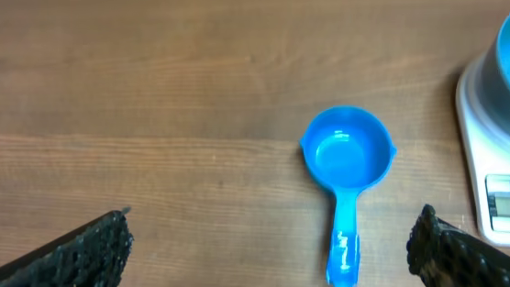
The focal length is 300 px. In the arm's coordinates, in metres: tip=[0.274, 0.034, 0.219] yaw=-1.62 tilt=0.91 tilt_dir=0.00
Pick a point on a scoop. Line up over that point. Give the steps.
Scoop: pixel (348, 153)
Where the gripper would land: (286, 255)
Offset right in the picture ~ 0.070 m
Offset up in the picture ~ 0.106 m
Picture right, in the arm's axes = (cos(yaw), sin(yaw)) = (cos(-1.62), sin(-1.62)) = (-0.049, -0.999)
Picture up, in the arm's axes = (-sin(yaw), cos(yaw)) = (0.999, -0.049)
Move = offset right * picture right + offset up * picture up = 0.070 * (-0.049, -0.999) + 0.106 * (0.999, -0.049) = (0.102, -0.075) m
Goal = tip + move = (0.274, 0.034) + (0.102, -0.075) = (0.376, -0.041) m
Length of the move = sqrt(0.102**2 + (-0.075)**2) = 0.127 m
Lined up before the move (within 0.02 m)? 0.127 >= 0.02, so no
